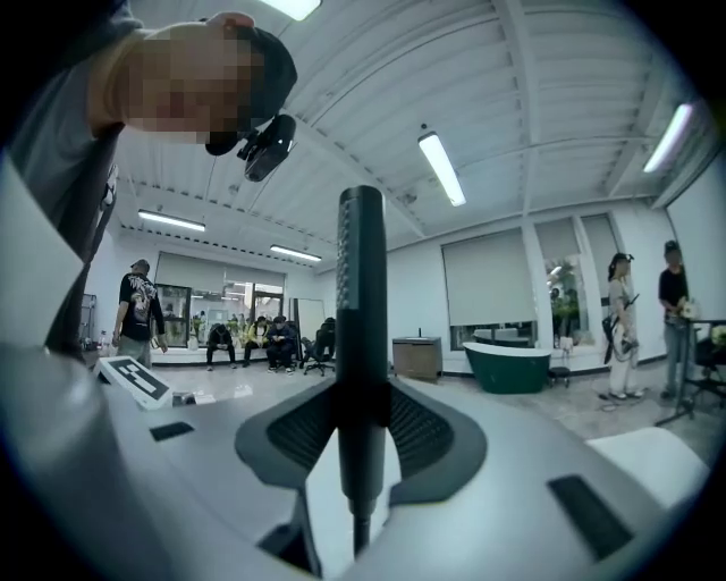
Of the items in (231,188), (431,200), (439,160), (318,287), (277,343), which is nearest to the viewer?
(439,160)

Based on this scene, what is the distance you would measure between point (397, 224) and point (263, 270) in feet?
12.468

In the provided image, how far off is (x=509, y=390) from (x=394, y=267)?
10.200ft

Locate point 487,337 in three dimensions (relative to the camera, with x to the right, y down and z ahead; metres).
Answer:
(2.134, 0.793, 2.573)

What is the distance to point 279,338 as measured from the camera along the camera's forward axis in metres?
3.415

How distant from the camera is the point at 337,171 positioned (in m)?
1.808

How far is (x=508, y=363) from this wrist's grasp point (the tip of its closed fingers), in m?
2.548

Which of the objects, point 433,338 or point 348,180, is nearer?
point 348,180

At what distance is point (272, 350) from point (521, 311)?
482.3 centimetres

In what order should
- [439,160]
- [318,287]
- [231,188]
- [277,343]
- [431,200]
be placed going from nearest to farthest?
[439,160]
[231,188]
[431,200]
[277,343]
[318,287]

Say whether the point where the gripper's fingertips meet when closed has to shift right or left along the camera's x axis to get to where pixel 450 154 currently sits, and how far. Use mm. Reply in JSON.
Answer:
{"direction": "right", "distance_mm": 977}

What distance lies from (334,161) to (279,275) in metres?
4.036

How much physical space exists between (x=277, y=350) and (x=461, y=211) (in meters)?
4.537

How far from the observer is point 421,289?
3372 millimetres

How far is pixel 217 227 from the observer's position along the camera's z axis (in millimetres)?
2605

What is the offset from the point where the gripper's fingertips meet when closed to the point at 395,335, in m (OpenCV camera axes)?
(0.659, 0.881, 3.508)

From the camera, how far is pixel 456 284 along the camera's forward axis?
2970 mm

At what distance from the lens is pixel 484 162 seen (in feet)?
4.546

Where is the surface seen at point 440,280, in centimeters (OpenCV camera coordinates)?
(145.9, -22.2, 314.2)

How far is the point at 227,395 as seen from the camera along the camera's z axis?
72.03 inches

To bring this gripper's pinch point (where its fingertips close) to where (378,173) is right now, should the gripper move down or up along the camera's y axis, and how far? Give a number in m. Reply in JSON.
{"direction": "up", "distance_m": 1.523}

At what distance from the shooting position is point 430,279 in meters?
3.273

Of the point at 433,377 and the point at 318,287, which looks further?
the point at 318,287

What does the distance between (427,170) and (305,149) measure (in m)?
1.432

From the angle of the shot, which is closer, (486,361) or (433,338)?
(486,361)

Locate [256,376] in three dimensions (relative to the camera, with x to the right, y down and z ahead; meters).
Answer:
(-2.094, 1.622, 2.789)

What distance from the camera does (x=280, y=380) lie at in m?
2.713
